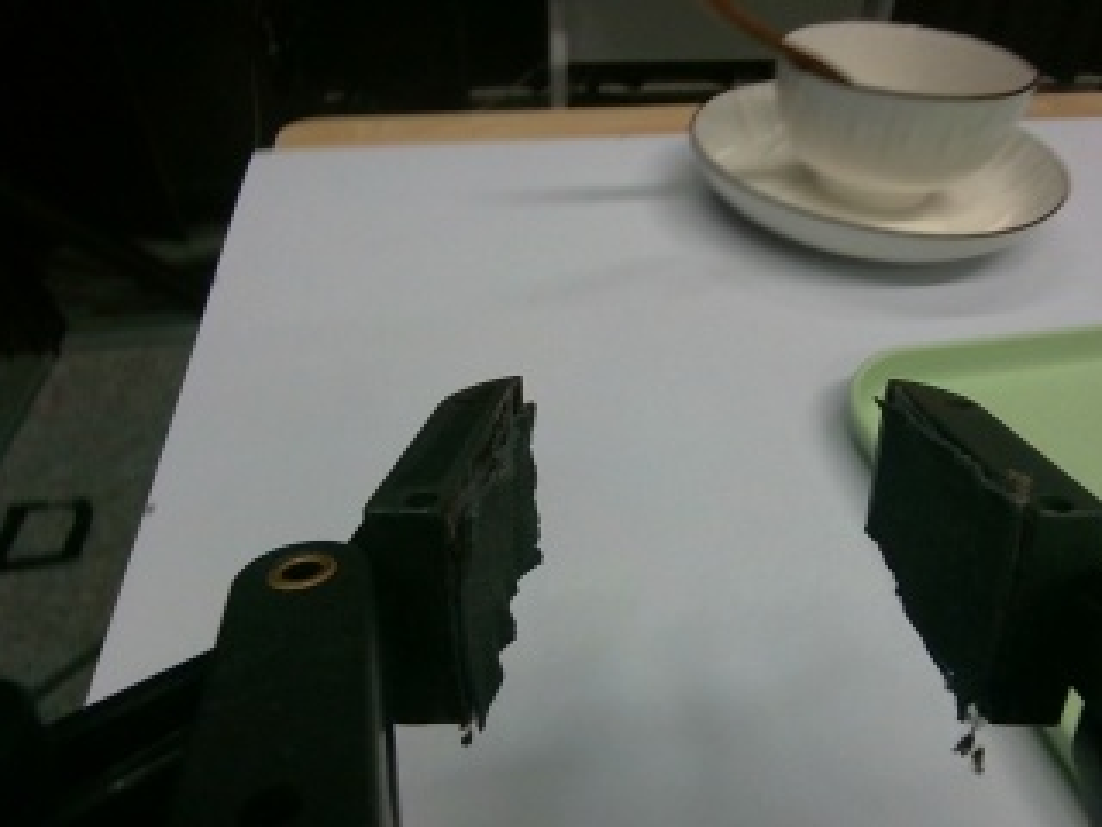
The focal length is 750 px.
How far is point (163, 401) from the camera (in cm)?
115.2
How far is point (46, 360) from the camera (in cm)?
119.9
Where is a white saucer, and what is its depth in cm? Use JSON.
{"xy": [979, 215], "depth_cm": 36.1}
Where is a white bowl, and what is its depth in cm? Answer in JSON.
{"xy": [900, 129], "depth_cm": 31.1}
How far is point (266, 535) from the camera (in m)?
0.214
